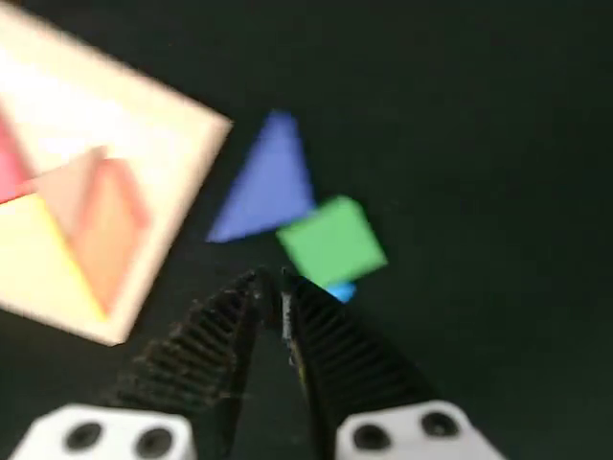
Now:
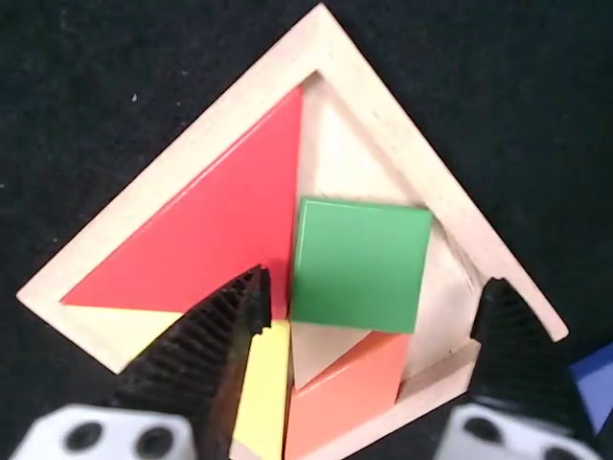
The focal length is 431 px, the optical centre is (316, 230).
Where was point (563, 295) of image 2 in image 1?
[221, 106]
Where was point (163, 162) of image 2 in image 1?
out of view
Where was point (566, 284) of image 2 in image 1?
[216, 96]
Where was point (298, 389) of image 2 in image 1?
[87, 251]
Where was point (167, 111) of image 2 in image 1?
out of view
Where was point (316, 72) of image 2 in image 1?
out of view
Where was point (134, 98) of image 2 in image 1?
out of view
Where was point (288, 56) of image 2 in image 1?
out of view
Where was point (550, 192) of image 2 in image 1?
[154, 35]
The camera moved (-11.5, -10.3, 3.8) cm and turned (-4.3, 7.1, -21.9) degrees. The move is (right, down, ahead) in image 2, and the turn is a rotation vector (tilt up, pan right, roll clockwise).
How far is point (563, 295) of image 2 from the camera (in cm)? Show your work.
In image 1: (221, 106)
Lens distortion: small
Without the rotation = (221, 106) rotated by (4.3, -7.1, 21.9) degrees = (224, 28)
Shift in x = 224 - 563 = -339 px
Pixels from centre = 224 - 316 = -92 px
Depth = (focal length * move right - pixels from centre * move ahead) / shift = (431 * (-11.5) - (-92) * 3.8) / (-339) = (-4956.5 - (-349.6)) / (-339) = -4606.9 / (-339) = 13.6 cm
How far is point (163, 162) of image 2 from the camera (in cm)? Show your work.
In image 1: out of view, so can't triangulate
Estimated depth ≈ 11.4 cm
